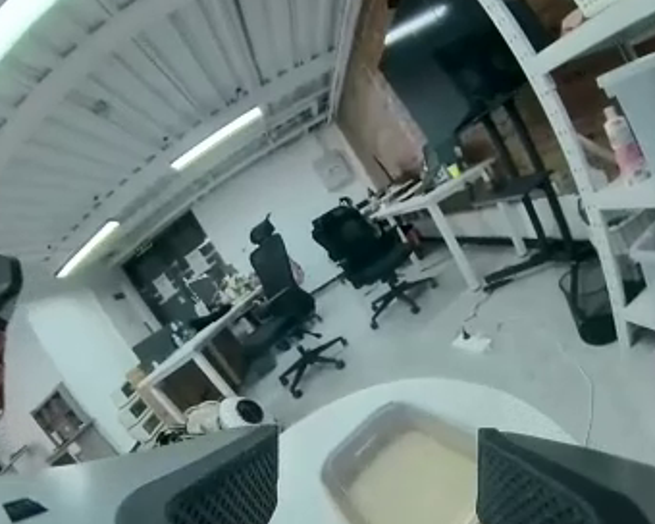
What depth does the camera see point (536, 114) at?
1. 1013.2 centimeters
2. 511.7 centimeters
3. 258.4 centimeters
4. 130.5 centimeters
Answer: 4
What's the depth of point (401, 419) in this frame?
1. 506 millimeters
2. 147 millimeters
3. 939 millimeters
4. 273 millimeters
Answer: 4
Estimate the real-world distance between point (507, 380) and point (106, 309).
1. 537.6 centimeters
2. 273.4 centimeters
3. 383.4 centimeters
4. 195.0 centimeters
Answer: 1
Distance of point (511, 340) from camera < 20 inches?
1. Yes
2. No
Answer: 2
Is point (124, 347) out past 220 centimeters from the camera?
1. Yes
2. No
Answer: 1
